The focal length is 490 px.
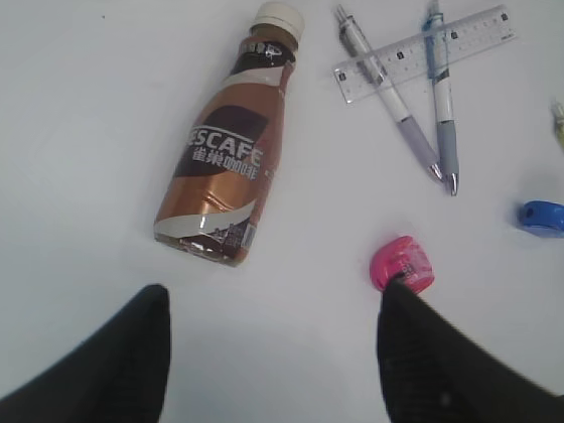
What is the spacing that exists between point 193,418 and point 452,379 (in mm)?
270

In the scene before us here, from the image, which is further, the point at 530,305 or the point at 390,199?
the point at 530,305

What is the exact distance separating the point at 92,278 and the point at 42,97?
11.5 cm

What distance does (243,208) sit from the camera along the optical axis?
27.7 cm

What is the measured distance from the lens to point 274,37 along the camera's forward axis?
0.301 meters

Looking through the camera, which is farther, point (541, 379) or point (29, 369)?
point (541, 379)

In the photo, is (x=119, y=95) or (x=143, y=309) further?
(x=119, y=95)

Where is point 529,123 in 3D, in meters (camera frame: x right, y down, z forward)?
(0.198, -0.071, 0.404)

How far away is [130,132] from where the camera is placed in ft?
1.029

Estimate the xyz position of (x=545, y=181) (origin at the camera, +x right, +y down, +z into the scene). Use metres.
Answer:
(0.210, -0.024, 0.405)

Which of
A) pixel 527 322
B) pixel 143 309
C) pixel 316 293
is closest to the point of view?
pixel 143 309

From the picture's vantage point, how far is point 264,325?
0.333 m

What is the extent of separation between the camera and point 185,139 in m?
0.324

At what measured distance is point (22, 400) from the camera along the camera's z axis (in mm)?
72

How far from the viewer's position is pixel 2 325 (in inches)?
11.35

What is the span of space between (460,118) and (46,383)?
367mm

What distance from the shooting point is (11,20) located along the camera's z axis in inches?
11.68

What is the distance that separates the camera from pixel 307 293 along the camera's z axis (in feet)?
1.126

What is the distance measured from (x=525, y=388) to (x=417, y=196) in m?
0.302

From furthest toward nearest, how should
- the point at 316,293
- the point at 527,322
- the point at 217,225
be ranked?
the point at 527,322 > the point at 316,293 > the point at 217,225

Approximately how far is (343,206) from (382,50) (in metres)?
0.118

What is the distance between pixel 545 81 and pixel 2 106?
403 mm

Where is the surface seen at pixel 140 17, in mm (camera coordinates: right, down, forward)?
(-93, -127, 319)
